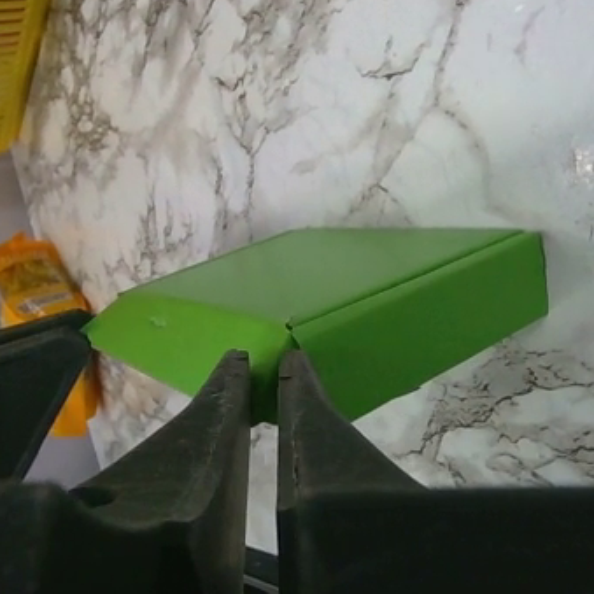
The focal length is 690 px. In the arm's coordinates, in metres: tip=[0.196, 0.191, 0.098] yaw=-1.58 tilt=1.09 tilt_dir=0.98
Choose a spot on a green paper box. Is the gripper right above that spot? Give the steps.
Green paper box: pixel (388, 305)
Spot straight below the gripper: (387, 333)
Error right in the image ~ -0.001 m
Error up in the image ~ 0.006 m
Image right, in the arm's axes = (cos(yaw), sin(yaw)) = (cos(-1.58), sin(-1.58)) = (-0.009, -1.000)
Image up, in the arm's axes = (-sin(yaw), cos(yaw)) = (1.000, -0.009)
Move = error right * image right + error up * image up = -0.001 * (-0.009, -1.000) + 0.006 * (1.000, -0.009) = (0.006, 0.001) m
New position = tip + move = (0.196, 0.191) + (0.006, 0.001) = (0.202, 0.192) m
Distance to move = sqrt(0.006**2 + 0.001**2) = 0.006 m
Lined up (within 0.02 m)? 0.006 < 0.02, so yes
